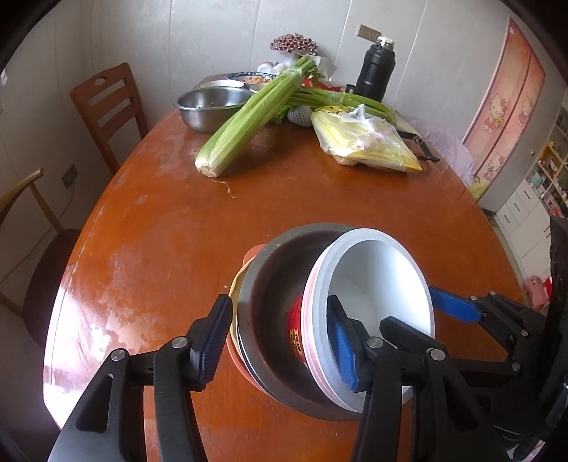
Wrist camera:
**Question:** Say the depth of the yellow plastic bag at pixel <366, 142>. (Unit: cm) Roughly is fine. Spell it out.
**Answer:** Thirty-one centimetres.

**Question:** Say the depth of the black flask at pixel <375, 71>. (Unit: cm) Roughly is fine. Spell it out.
**Answer:** Forty-eight centimetres.

**Question:** Say the depth of the white bowl at pixel <376, 277>. (Unit: cm) Roughly is fine. Spell it out.
**Answer:** Fifteen centimetres.

**Question:** Say the depth of the brown table at pixel <302, 199>. (Unit: cm) Roughly is fine. Spell it out.
**Answer:** Twenty-nine centimetres.

**Question:** Say the depth of the surface at <231, 304>. (Unit: cm) Roughly is fine. Spell it out.
**Answer:** Twelve centimetres.

**Question:** Say the depth of the surface at <208, 237>. (Unit: cm) Roughly is fine. Spell it out.
**Answer:** Twenty-four centimetres.

**Question:** Looking at this photo, is the surface at <442, 230> farther from the camera than the surface at <266, 403>?
**Answer:** Yes.

**Question:** Give the depth of the surface at <308, 429> relative to the camera. (Unit: cm) Roughly is fine. Spell it out.
**Answer:** Fourteen centimetres.

